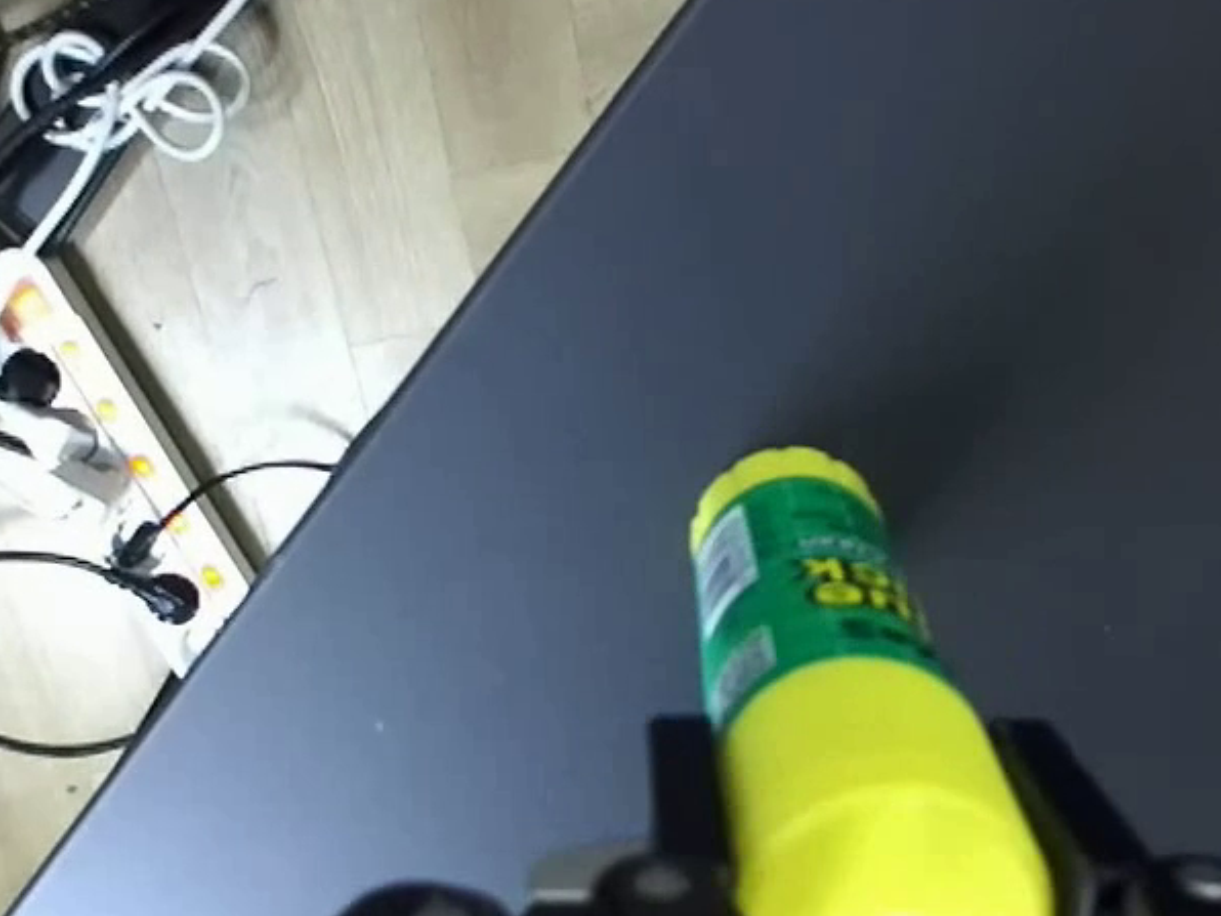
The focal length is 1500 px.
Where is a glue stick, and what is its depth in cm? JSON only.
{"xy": [894, 894], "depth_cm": 13.9}
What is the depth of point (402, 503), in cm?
24.8
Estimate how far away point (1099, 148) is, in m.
0.221
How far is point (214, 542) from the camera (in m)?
1.018
